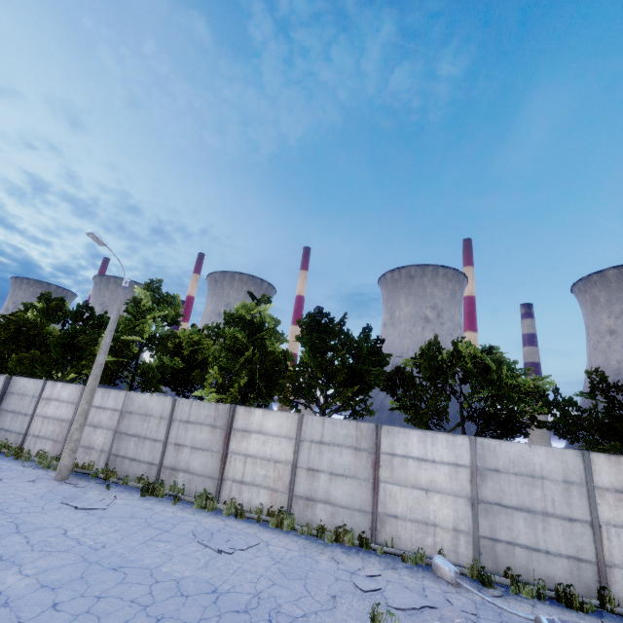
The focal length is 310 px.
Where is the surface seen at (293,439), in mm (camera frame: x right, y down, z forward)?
(-697, 4954, 12055)

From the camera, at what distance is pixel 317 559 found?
28.5 ft

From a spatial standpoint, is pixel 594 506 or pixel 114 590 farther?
pixel 594 506

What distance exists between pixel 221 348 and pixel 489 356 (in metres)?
14.0

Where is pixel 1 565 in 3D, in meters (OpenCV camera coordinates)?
(-6.56, 5.36, 6.59)

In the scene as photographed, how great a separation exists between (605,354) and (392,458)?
87.2m

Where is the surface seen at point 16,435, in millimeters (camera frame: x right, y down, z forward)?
(-15753, 6618, 16609)

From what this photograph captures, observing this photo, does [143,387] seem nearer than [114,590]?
No

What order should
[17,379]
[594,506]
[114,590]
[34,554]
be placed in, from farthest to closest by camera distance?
[17,379] > [594,506] > [34,554] > [114,590]

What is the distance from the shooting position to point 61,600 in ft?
18.9

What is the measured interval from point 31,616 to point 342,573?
6.40m

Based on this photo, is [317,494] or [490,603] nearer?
[490,603]

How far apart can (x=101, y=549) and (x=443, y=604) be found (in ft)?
27.3

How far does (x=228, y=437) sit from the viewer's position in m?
12.7

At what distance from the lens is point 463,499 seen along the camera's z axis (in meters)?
9.80

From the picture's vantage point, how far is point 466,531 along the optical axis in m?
9.53

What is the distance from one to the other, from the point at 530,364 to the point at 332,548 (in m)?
87.9

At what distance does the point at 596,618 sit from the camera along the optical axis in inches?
295

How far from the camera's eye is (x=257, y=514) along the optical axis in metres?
11.4

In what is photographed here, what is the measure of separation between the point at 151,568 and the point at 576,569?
11110 millimetres

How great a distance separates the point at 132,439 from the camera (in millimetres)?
14211

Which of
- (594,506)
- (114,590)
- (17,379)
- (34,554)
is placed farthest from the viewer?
(17,379)

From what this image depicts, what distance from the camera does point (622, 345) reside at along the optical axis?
67625mm
